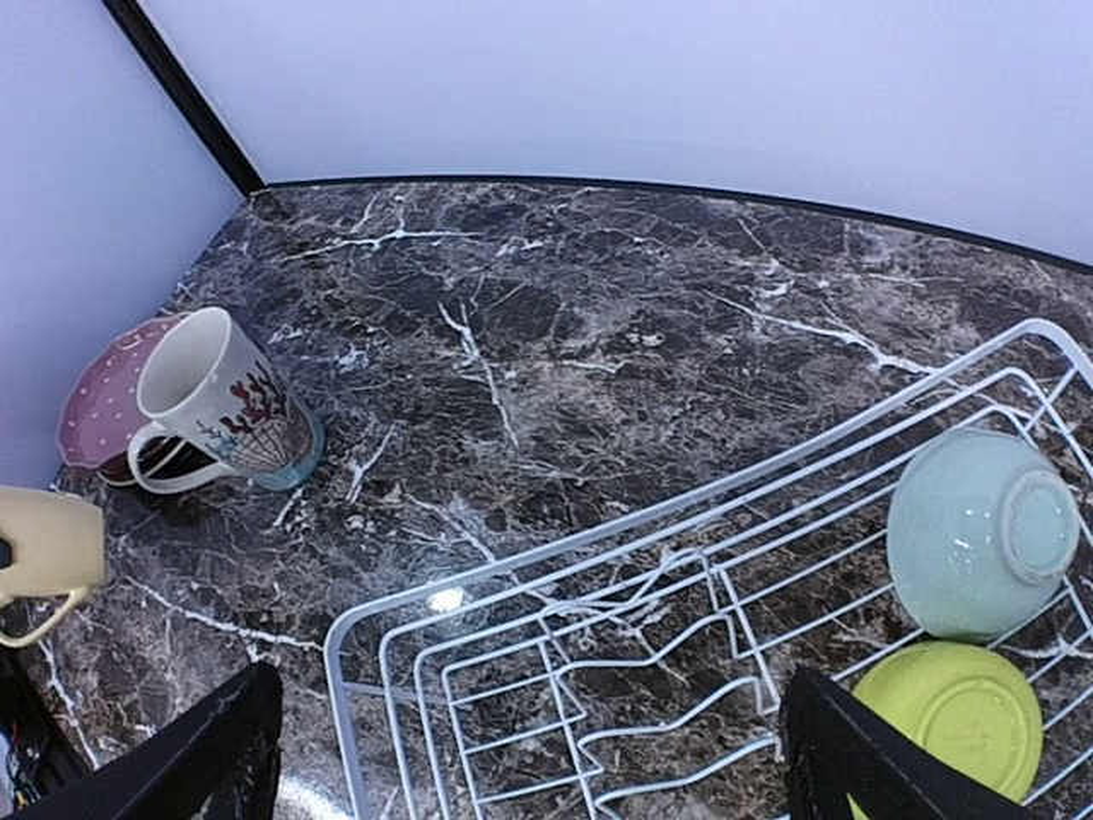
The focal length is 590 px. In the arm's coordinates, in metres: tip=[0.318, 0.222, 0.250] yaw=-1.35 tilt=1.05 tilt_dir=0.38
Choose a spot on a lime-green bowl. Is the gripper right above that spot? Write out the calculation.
Lime-green bowl: at (958, 699)
Going straight down, the gripper lands at: (646, 734)
Gap right in the picture ≈ 0.148 m
Gap up in the picture ≈ -0.011 m (measured parallel to the ground, though from here the point appears above the landing spot)
Picture right, in the arm's axes = (cos(yaw), sin(yaw)) = (cos(-1.35), sin(-1.35)) = (0.219, -0.976)
Picture up, in the arm's axes = (-sin(yaw), cos(yaw)) = (0.976, 0.219)
Move = gap right × picture right + gap up × picture up = 0.148 × (0.219, -0.976) + (-0.011) × (0.976, 0.219) = (0.022, -0.147) m
Goal = tip + move = (0.318, 0.222) + (0.022, -0.147) = (0.340, 0.075) m
Distance to move = √(0.022² + (-0.147)²) = 0.149 m
Lined up (within 0.02 m)? 0.149 ≥ 0.02, so no
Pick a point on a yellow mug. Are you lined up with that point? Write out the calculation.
Yellow mug: at (52, 533)
Going straight down, the gripper lands at: (646, 734)
Gap right in the picture ≈ -0.365 m
Gap up in the picture ≈ 0.087 m
Picture right, in the arm's axes = (cos(yaw), sin(yaw)) = (cos(-1.35), sin(-1.35)) = (0.219, -0.976)
Picture up, in the arm's axes = (-sin(yaw), cos(yaw)) = (0.976, 0.219)
Move = gap right × picture right + gap up × picture up = -0.365 × (0.219, -0.976) + 0.087 × (0.976, 0.219) = (0.005, 0.375) m
Goal = tip + move = (0.318, 0.222) + (0.005, 0.375) = (0.323, 0.597) m
Distance to move = √(0.005² + 0.375²) = 0.375 m
Lined up (within 0.02 m)? 0.375 ≥ 0.02, so no
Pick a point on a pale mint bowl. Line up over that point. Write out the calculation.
Pale mint bowl: at (981, 513)
Going straight down, the gripper lands at: (646, 734)
Gap right in the picture ≈ 0.173 m
Gap up in the picture ≈ 0.069 m
Picture right, in the arm's axes = (cos(yaw), sin(yaw)) = (cos(-1.35), sin(-1.35)) = (0.219, -0.976)
Picture up, in the arm's axes = (-sin(yaw), cos(yaw)) = (0.976, 0.219)
Move = gap right × picture right + gap up × picture up = 0.173 × (0.219, -0.976) + 0.069 × (0.976, 0.219) = (0.105, -0.154) m
Goal = tip + move = (0.318, 0.222) + (0.105, -0.154) = (0.423, 0.068) m
Distance to move = √(0.105² + (-0.154)²) = 0.186 m
Lined up already (within 0.02 m)? 0.186 ≥ 0.02, so no
